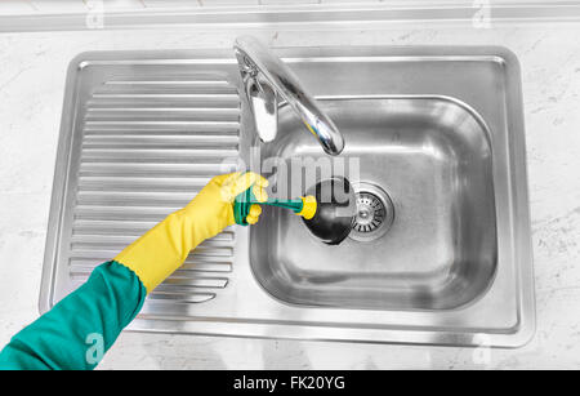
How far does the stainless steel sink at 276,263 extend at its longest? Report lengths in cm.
Approx. 78.7 cm
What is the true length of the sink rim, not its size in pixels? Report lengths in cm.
Approx. 71.7 cm
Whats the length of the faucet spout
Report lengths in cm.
Approx. 18.2 cm
